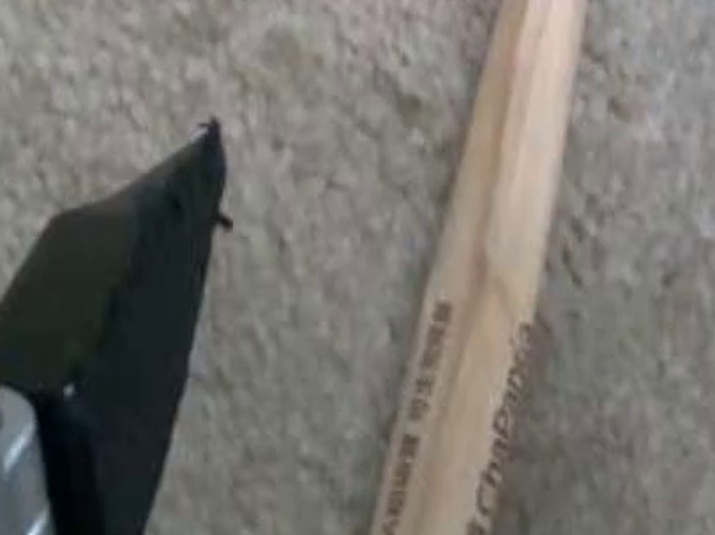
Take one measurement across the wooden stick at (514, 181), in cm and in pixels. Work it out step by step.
Actual size ≈ 1.6 cm
Endpoints: (460, 169), (554, 190)
Apparent size = √((554 - 460)² + (190 - 169)²) = 96 px
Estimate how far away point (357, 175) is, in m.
0.15
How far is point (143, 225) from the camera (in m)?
0.10
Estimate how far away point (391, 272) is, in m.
0.14
